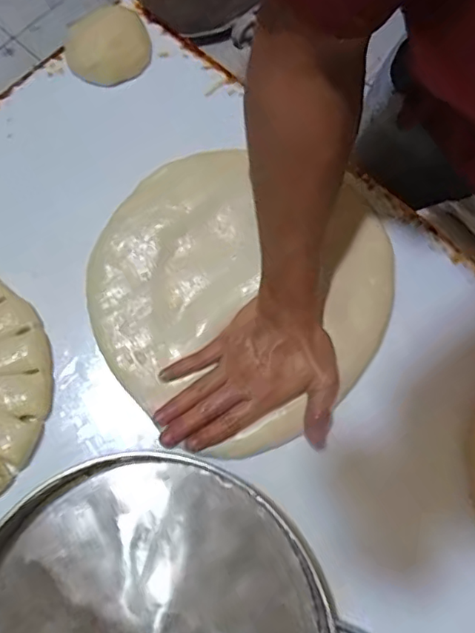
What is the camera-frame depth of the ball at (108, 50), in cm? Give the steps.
Edge pixels: (64, 47), (152, 47)
Physical span across the view ≈ 11.1 cm
Span in the image = 152 - 64 = 88 px
Focal length ≈ 550 px
Depth = focal length × physical span / span in the image = 550 × 11.1 / 88 = 69.4 cm
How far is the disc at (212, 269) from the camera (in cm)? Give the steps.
Edge pixels: (239, 149), (239, 458)
Physical span across the view ≈ 32.5 cm
Span in the image = 458 - 149 = 309 px
Depth = focal length × physical span / span in the image = 550 × 32.5 / 309 = 57.8 cm
